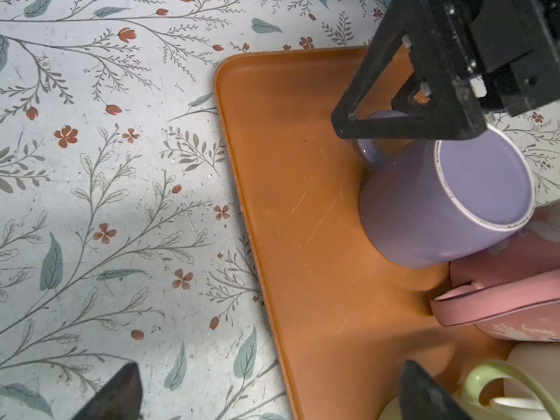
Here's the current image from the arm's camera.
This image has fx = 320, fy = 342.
Q1. Moving the orange tray at x=353, y=322 toward the purple mug at x=446, y=199: is that a move to the left or to the right in this view?
A1. Right.

Q2. Picture-wise, does getting the orange tray at x=353, y=322 to the purple mug at x=446, y=199 require moving it down or up?
A2. Up.

